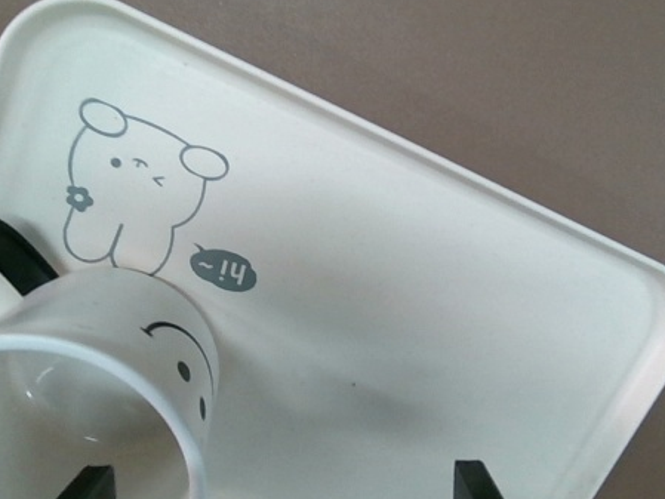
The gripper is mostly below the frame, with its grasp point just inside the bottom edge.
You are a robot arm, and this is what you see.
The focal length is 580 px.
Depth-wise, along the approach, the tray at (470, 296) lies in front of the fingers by 9.0 cm.
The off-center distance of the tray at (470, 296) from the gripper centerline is 7.4 cm right.
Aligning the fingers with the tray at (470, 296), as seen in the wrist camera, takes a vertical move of 3.8 cm up.
